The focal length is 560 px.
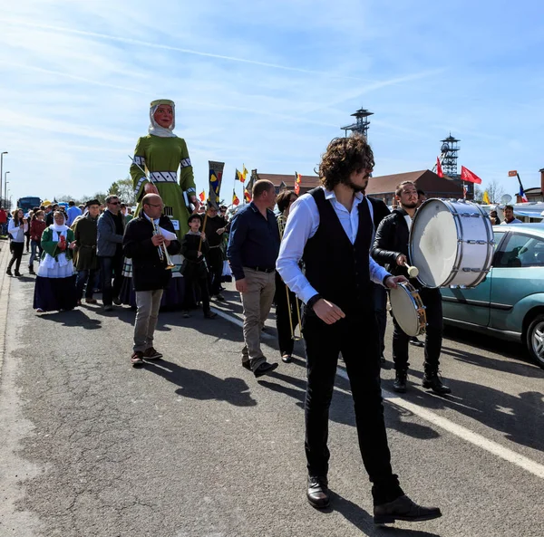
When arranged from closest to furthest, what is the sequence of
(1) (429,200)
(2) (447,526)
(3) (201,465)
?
(2) (447,526) < (3) (201,465) < (1) (429,200)

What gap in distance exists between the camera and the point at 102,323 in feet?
27.5

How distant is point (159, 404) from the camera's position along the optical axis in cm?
475

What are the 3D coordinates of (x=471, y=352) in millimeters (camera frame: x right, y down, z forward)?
(2408, 1020, 6773)

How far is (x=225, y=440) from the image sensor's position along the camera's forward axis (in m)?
3.97

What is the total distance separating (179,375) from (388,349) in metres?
2.69

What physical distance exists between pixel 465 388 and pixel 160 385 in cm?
288

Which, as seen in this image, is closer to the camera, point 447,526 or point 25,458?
point 447,526

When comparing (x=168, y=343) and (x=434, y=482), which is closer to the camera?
(x=434, y=482)

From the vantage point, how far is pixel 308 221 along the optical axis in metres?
2.94

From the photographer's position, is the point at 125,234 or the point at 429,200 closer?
the point at 429,200

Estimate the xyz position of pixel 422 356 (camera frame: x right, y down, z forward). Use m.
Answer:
(1.77, 1.03, 6.57)

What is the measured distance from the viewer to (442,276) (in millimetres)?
4613

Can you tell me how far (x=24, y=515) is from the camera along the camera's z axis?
298 centimetres

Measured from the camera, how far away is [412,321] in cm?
394

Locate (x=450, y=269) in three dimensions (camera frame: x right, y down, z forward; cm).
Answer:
(144, 1, 452)

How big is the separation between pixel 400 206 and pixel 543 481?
2980 mm

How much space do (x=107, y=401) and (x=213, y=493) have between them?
194 cm

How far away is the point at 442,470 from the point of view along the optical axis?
3.48 metres

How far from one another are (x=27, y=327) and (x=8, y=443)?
4493mm

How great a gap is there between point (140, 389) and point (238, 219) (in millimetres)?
1897

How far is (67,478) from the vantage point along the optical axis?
3.40 meters

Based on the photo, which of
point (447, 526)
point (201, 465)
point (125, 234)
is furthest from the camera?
point (125, 234)
